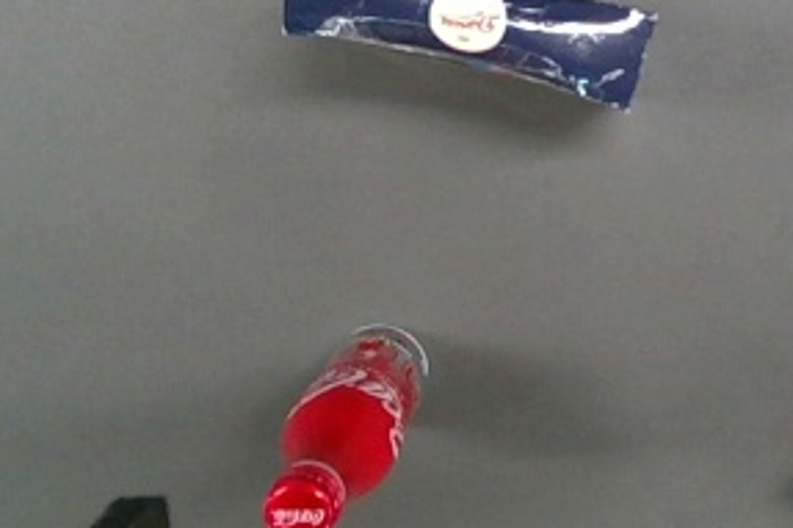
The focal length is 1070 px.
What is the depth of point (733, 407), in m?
0.59
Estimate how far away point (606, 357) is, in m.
0.59
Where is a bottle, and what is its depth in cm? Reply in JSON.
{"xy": [346, 424], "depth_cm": 46.7}
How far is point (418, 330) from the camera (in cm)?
58.9
